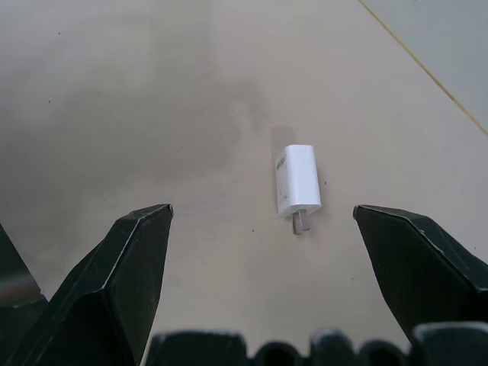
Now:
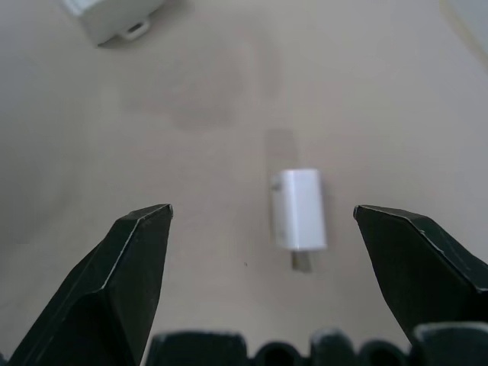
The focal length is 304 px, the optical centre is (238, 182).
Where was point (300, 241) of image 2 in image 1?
[299, 199]
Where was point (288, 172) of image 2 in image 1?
[289, 146]
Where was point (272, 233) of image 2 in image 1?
[275, 200]
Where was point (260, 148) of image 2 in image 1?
[266, 133]
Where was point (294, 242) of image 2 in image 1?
[294, 199]
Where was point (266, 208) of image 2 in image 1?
[270, 179]
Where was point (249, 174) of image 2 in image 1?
[256, 152]
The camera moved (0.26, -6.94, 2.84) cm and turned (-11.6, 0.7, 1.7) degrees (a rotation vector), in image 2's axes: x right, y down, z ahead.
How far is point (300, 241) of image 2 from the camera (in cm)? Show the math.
Same point in image 1: (299, 199)
Lens distortion: small
Corrected for the turn = (299, 199) rotated by (11.6, -0.7, -1.7) degrees = (295, 135)
Disparity in y = 135 - 241 = -106 px
Pixels from centre = 135 - 182 = -47 px
Depth = (focal length × move down - pixels from centre × move ahead) / disparity = (304 × (-6.94) - (-47) × 2.84) / (-106) = (-2109.76 - (-133.48)) / (-106) = -1976.28 / (-106) = 18.6 cm
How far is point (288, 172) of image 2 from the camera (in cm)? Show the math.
Same point in image 1: (289, 146)
Lens distortion: small
Corrected for the turn = (289, 146) rotated by (11.6, -0.7, -1.7) degrees = (285, 80)
Disparity in y = 80 - 172 = -92 px
Pixels from centre = 80 - 182 = -102 px
Depth = (focal length × move down - pixels from centre × move ahead) / disparity = (304 × (-6.94) - (-102) × 2.84) / (-92) = (-2109.76 - (-289.68)) / (-92) = -1820.08 / (-92) = 19.8 cm
